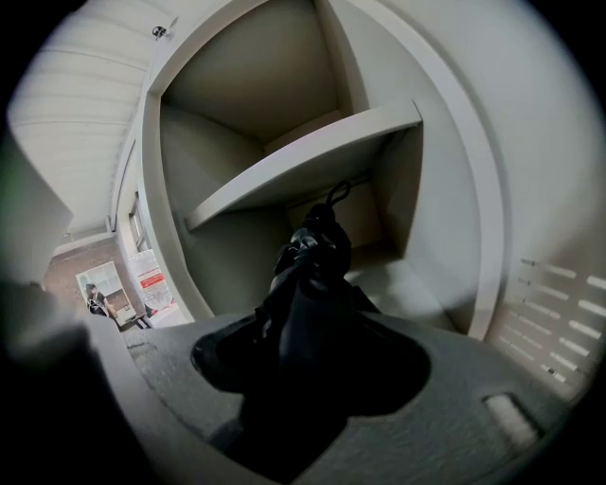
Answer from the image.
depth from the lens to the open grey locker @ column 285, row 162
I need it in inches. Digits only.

4.4

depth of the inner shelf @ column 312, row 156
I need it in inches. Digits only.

4.2

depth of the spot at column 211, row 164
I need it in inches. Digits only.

9.2

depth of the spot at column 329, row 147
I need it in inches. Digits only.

3.9

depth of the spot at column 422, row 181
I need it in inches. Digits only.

4.4

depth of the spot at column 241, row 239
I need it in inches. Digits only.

10.5

